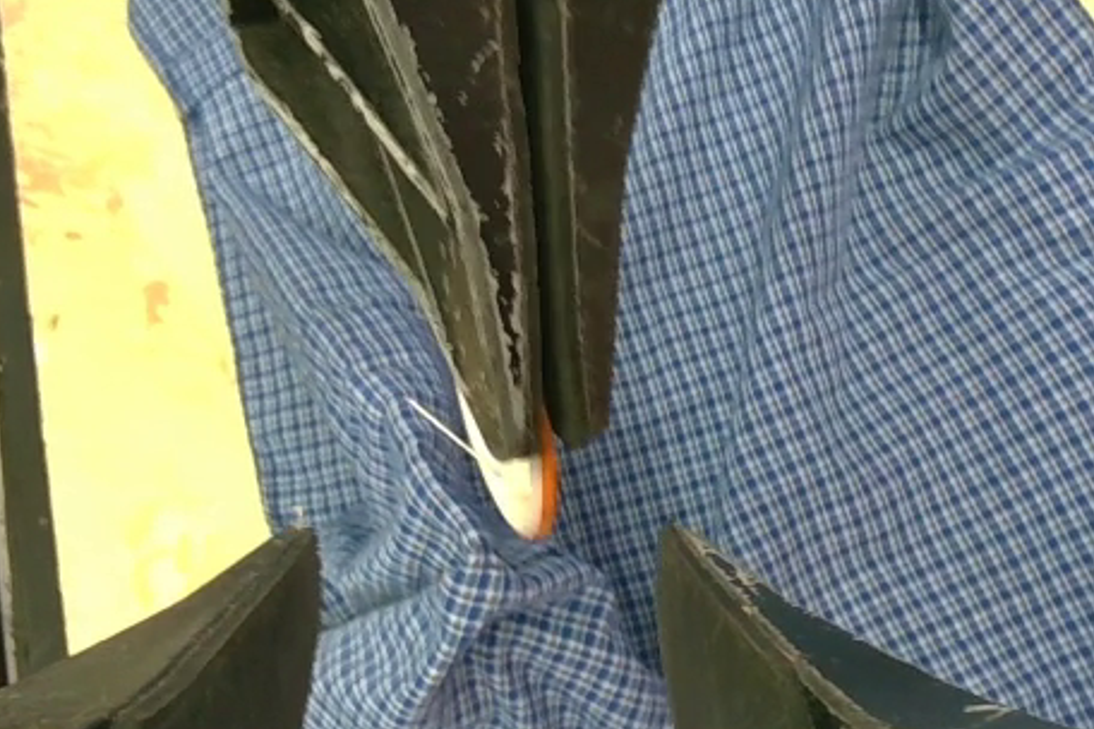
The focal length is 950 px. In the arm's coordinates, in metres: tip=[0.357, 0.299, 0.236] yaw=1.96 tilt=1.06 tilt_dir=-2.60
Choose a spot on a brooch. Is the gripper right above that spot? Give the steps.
Brooch: pixel (536, 495)
Spot straight below the gripper: (641, 570)
Error right in the picture ≈ 0.010 m (measured parallel to the ground, though from here the point appears left of the landing spot)
Error up in the picture ≈ 0.008 m
Picture right, in the arm's axes = (cos(yaw), sin(yaw)) = (cos(1.96), sin(1.96)) = (-0.379, 0.925)
Picture up, in the arm's axes = (-sin(yaw), cos(yaw)) = (-0.925, -0.379)
Move = error right · picture right + error up · picture up = 0.010 · (-0.379, 0.925) + 0.008 · (-0.925, -0.379) = (-0.011, 0.006) m
Target = tip + move = (0.357, 0.299) + (-0.011, 0.006) = (0.346, 0.305) m
Length of the move = √((-0.011)² + 0.006²) = 0.013 m
Lined up (within 0.02 m)? 0.013 < 0.02, so yes
